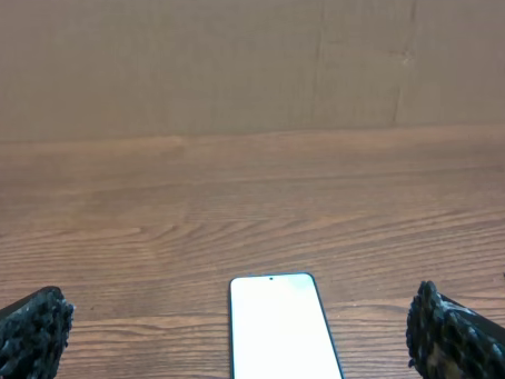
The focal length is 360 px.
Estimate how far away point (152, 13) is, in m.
0.536
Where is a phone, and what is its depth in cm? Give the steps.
Position in the image: (281, 339)
Endpoints: (230, 328), (327, 325)
Size in the image = √((327 − 230)² + (328 − 325)²) = 97 px
Physical size ≈ 7.5 cm
Depth = focal length × physical size ÷ size in the image = 360 × 7.5 ÷ 97 = 27.8 cm
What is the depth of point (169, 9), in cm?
53.5
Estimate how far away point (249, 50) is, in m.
0.570
